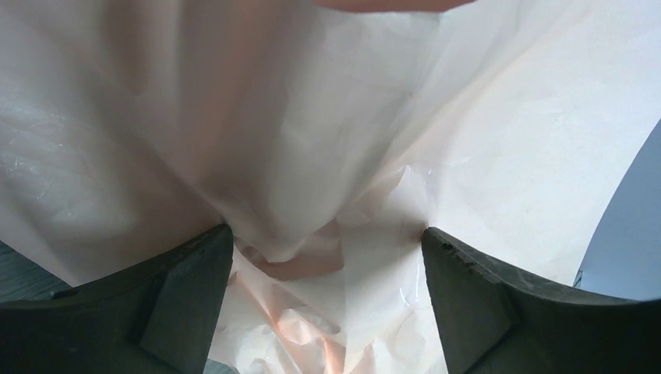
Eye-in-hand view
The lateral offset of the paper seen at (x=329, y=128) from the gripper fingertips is 2 mm to the right.
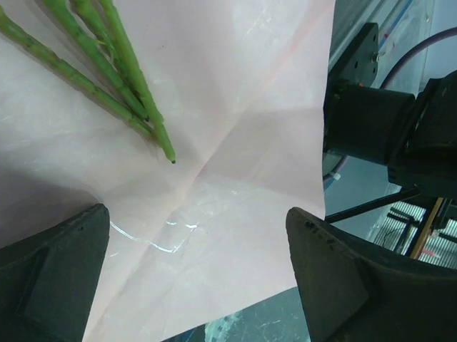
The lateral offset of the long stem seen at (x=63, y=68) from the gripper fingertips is 49 mm to the left.
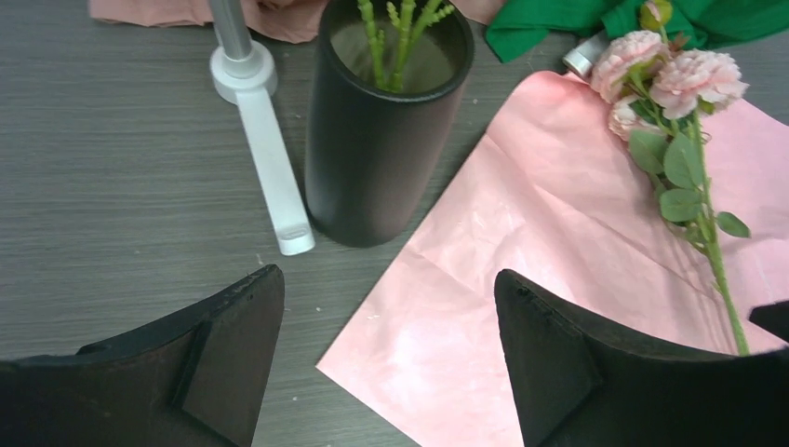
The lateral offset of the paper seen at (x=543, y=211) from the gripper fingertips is 151 mm to the right.
